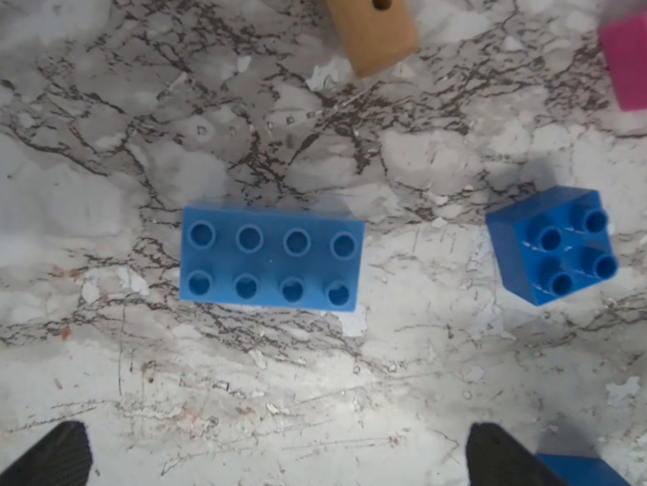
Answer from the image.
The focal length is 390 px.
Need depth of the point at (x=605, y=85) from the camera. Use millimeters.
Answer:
It's about 165 mm away.
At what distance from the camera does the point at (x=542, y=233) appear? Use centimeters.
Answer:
Its depth is about 14.7 cm.
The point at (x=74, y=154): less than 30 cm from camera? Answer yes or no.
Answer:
yes
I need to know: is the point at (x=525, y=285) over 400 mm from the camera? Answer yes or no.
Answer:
no
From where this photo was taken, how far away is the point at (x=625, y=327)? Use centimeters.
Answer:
Maybe 18.8 cm.
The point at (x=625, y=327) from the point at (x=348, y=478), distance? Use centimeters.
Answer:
Around 13.5 cm.
